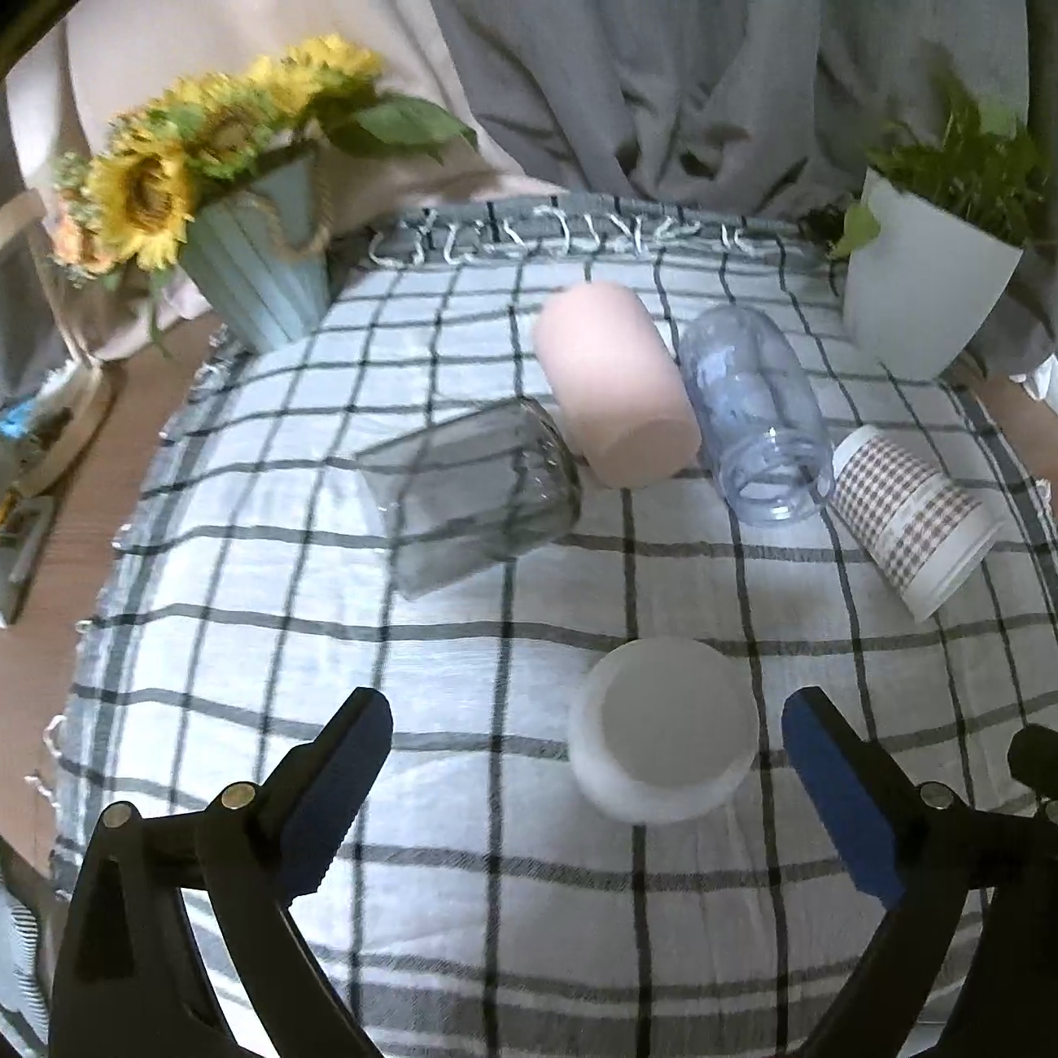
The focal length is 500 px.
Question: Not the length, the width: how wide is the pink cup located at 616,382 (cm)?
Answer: 6.4 cm

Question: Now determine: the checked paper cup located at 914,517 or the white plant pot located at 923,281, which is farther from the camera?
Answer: the white plant pot

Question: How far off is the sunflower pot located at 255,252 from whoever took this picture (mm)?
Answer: 263 mm

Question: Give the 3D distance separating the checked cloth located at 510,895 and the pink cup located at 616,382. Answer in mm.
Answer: 233 mm

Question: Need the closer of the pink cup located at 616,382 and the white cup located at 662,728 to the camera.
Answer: the white cup

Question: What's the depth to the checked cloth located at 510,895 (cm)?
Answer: 16.4 cm

